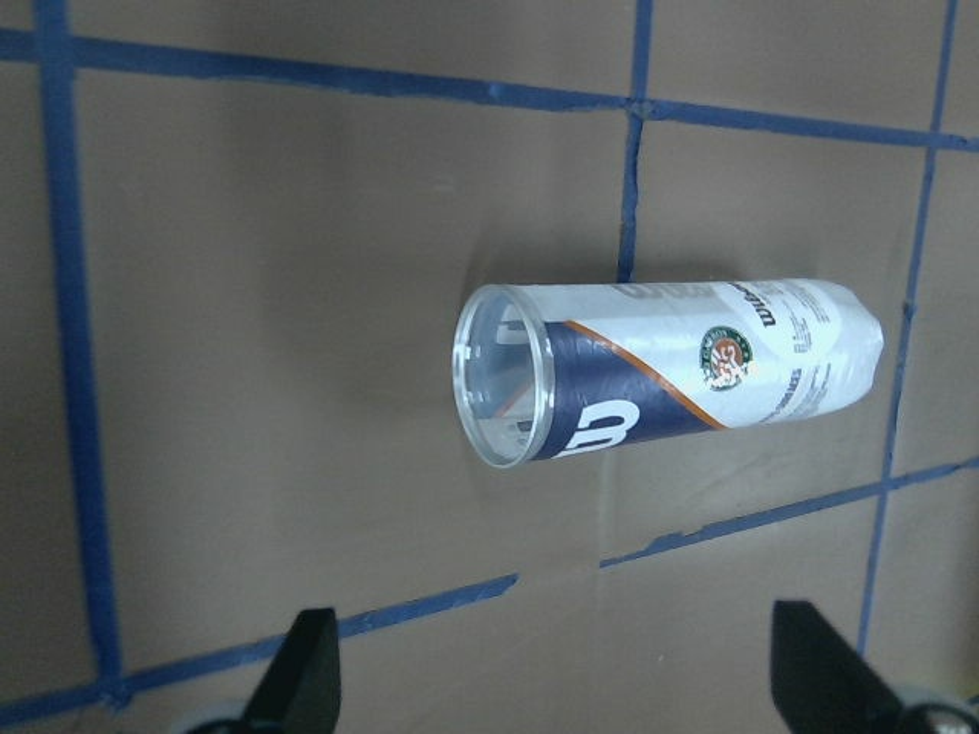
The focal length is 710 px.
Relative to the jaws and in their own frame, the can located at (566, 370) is 1 centimetre to the right, 5 centimetres up and 11 centimetres forward.
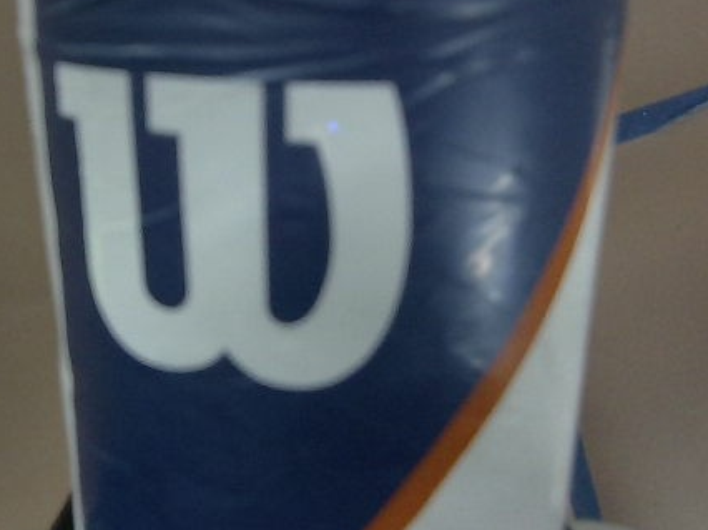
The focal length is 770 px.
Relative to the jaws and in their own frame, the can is 0 centimetres to the right, 9 centimetres up and 4 centimetres back.
